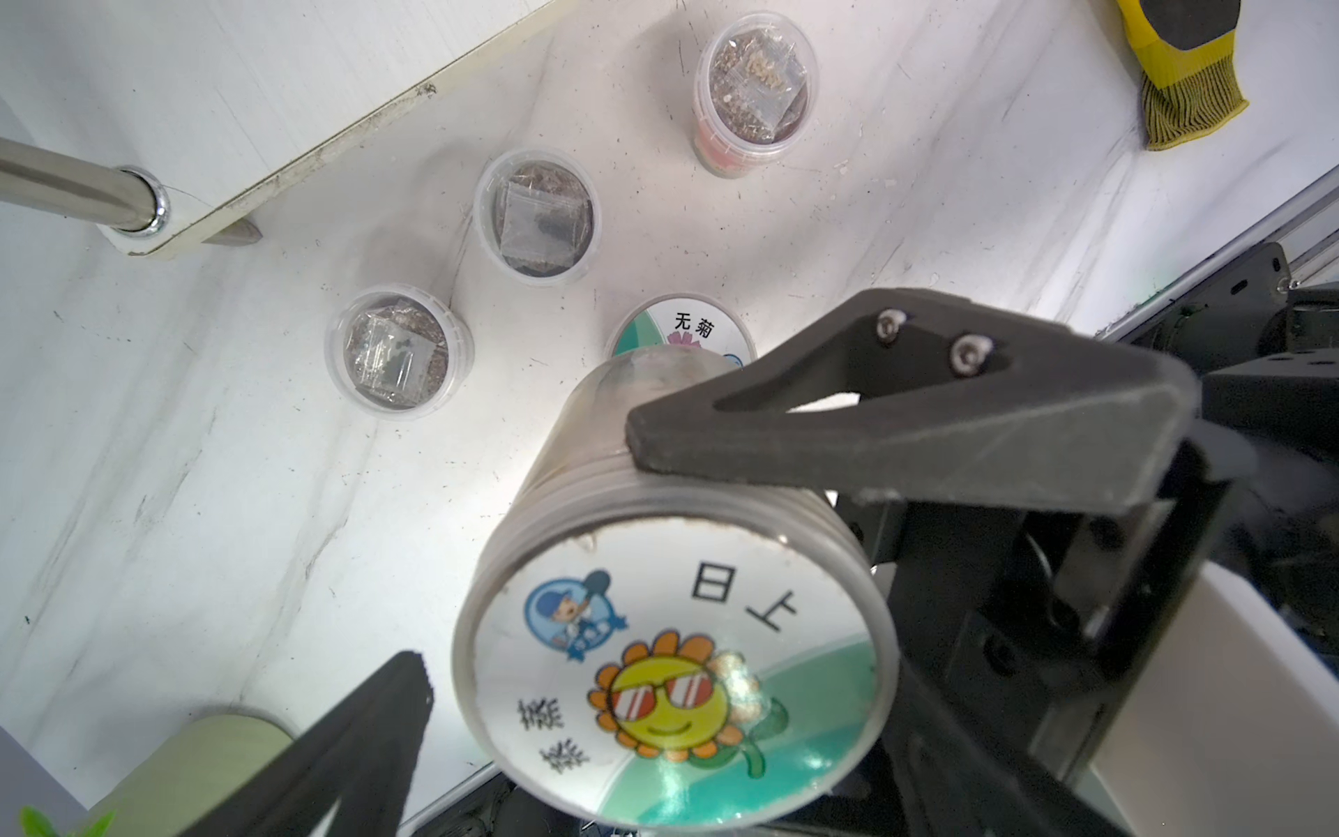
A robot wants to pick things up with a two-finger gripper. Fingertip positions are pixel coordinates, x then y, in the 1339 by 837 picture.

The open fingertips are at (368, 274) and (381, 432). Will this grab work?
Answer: Yes

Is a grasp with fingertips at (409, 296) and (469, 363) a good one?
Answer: No

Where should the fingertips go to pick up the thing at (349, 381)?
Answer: [[405, 271], [426, 429]]

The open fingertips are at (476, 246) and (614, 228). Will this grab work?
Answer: Yes

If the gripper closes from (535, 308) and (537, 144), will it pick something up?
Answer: Yes

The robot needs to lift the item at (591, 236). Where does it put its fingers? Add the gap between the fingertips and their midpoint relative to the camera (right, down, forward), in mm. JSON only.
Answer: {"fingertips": [[480, 267], [610, 193]], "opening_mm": 88, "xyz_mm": [-68, -102, 282]}

